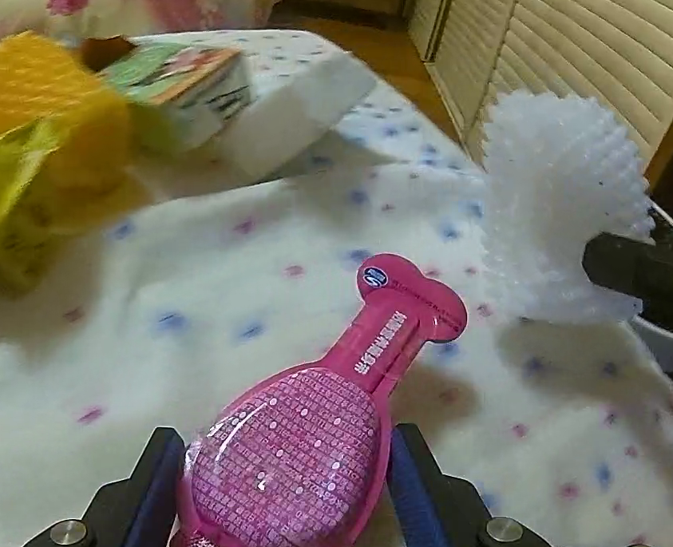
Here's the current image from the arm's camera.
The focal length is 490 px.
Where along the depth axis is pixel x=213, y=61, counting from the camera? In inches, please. 7.6 in, roughly.
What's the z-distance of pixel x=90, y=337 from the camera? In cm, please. 14.5 cm from the camera.
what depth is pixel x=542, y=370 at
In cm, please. I'd estimate 17.5 cm.
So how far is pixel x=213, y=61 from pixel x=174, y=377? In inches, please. Around 5.2 in, point to point.
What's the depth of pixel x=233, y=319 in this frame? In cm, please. Roughly 16.2 cm.
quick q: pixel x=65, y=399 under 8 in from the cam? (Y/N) Y
